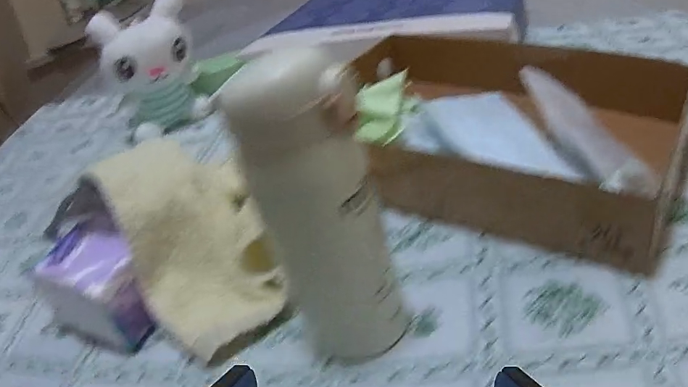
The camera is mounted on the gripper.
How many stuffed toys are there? One
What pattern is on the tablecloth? green floral grid
teleop here, will the cream bottle seen at (x=320, y=211) fit between the pads at 10 cm open? (yes/no) Yes
Report the point-to-point distance between the yellow towel seen at (x=190, y=218) and the object seen at (x=386, y=109). Around 17.9 cm.
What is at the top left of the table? a white stuffed toy animal
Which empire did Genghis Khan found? the Mongol Empire
